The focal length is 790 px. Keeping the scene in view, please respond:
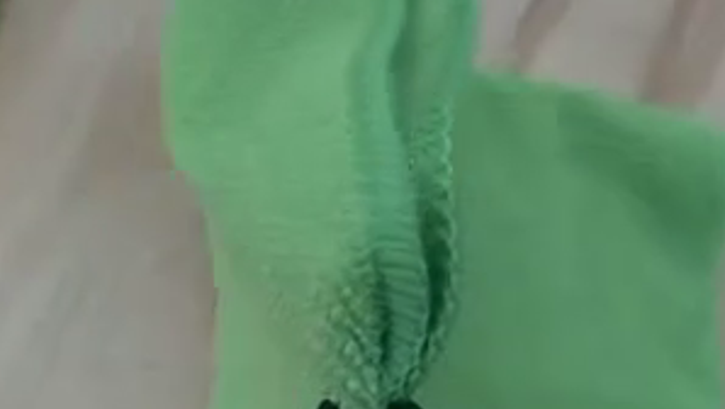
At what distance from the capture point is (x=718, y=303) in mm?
264

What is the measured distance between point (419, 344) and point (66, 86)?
0.619ft

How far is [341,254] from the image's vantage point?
0.120 m

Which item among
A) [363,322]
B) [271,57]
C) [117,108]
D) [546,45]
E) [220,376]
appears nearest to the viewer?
[363,322]

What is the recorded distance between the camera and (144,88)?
26.3 centimetres

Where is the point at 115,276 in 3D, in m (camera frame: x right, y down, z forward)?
(-0.077, 0.022, 0.238)

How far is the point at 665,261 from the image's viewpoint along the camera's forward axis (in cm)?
26.5

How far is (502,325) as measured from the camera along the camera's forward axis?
24.7cm

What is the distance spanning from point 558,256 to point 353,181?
0.147 m

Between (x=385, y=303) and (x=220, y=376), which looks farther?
(x=220, y=376)

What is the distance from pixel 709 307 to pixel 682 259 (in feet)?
0.058

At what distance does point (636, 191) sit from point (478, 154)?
0.054 metres

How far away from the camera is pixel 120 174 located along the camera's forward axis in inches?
9.88

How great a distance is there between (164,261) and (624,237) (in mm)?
149

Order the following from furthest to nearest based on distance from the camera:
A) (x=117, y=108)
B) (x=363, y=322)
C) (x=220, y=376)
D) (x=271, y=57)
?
(x=117, y=108) > (x=220, y=376) > (x=271, y=57) > (x=363, y=322)

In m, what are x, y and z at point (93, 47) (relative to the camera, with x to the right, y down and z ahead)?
(-0.091, -0.052, 0.266)

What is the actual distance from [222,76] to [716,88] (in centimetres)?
20.7

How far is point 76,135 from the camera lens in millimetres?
254

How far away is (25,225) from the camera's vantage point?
240mm

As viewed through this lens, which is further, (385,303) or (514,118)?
(514,118)

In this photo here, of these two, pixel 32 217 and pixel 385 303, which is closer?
pixel 385 303

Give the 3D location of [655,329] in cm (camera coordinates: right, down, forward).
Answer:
(9.3, 4.0, 25.6)

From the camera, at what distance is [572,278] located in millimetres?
256
